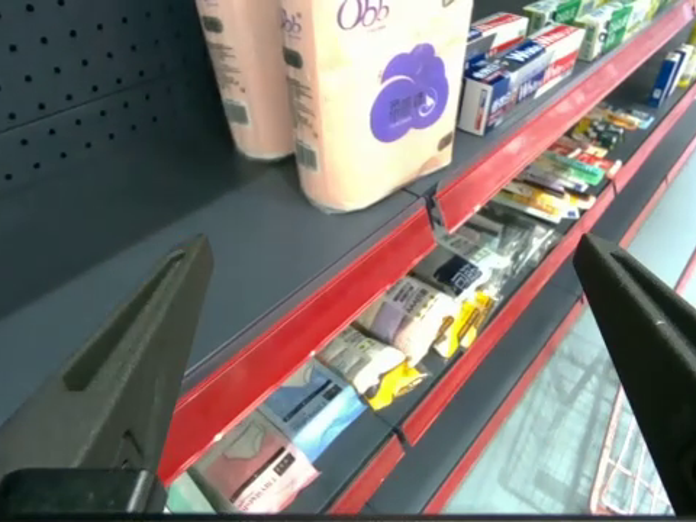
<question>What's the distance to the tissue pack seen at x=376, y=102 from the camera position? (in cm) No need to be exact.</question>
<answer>Its depth is about 35 centimeters.</answer>
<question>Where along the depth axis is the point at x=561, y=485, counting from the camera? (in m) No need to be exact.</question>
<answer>Looks like 1.15 meters.</answer>
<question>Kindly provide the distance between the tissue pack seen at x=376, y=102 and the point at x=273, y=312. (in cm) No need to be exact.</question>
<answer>Looks like 17 centimeters.</answer>
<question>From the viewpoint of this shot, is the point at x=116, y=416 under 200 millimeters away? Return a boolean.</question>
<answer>true</answer>
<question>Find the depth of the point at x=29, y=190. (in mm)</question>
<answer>About 468 millimeters.</answer>
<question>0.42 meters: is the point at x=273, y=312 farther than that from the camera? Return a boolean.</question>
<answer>false</answer>
